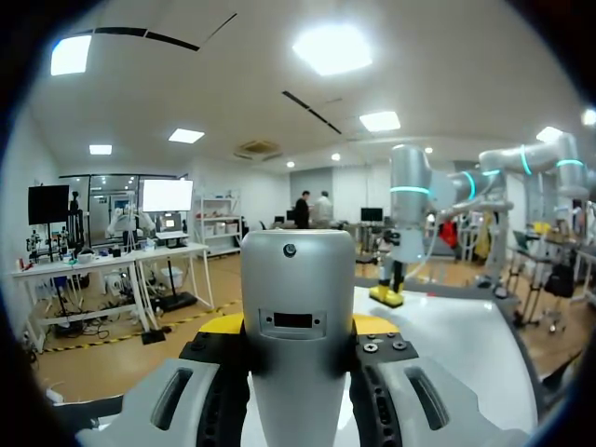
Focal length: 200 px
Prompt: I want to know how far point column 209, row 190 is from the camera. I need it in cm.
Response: 458.8 cm

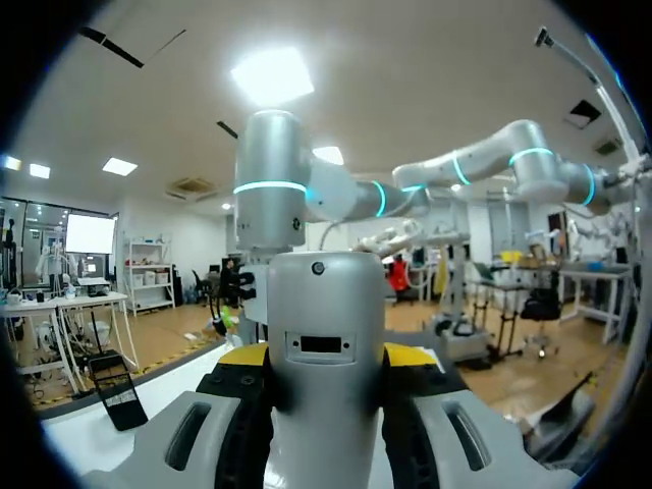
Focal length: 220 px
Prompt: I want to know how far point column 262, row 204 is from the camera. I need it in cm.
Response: 23.7 cm

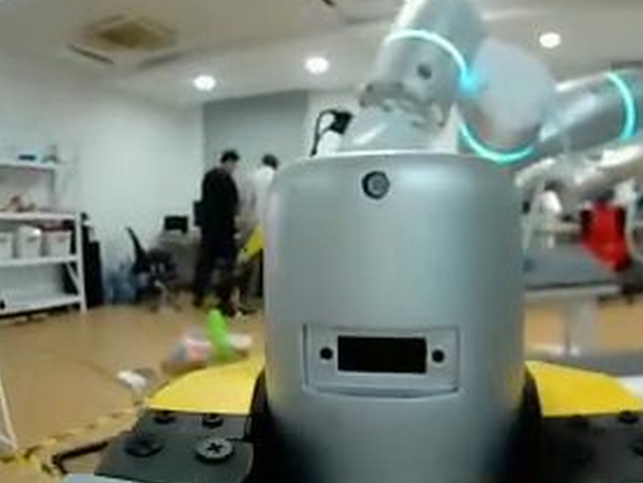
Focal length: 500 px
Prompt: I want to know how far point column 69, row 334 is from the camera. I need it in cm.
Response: 376.4 cm

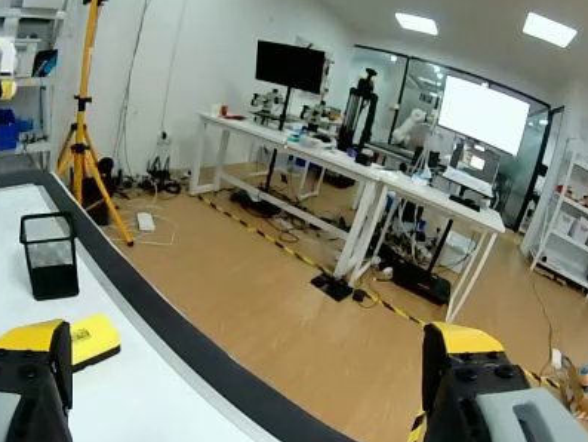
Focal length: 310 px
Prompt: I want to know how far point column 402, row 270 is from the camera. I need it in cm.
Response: 227.5 cm

